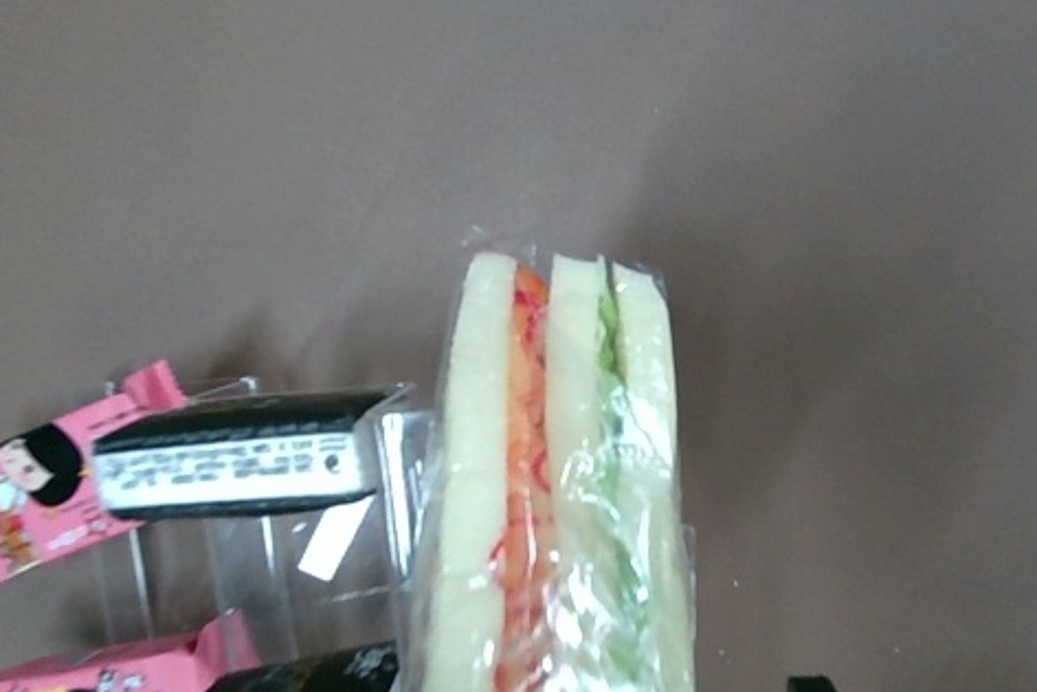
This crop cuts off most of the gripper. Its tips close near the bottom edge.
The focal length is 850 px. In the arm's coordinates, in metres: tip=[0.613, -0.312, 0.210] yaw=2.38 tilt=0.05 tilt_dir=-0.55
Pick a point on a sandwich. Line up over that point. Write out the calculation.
Sandwich: at (550, 638)
Going straight down, the gripper lands at: (549, 687)
Offset right in the image ≈ 0.000 m
Offset up in the image ≈ 0.010 m
Image right, in the arm's axes = (cos(yaw), sin(yaw)) = (cos(2.38), sin(2.38)) = (-0.724, 0.690)
Image up, in the arm's axes = (-sin(yaw), cos(yaw)) = (-0.690, -0.724)
Move = offset right × image right + offset up × image up = 0.000 × (-0.724, 0.690) + 0.010 × (-0.690, -0.724) = (-0.007, -0.007) m
Goal = tip + move = (0.613, -0.312) + (-0.007, -0.007) = (0.606, -0.319) m
Length of the move = √((-0.007)² + (-0.007)²) = 0.010 m
Lined up to begin with (within 0.02 m)? 0.010 < 0.02, so yes
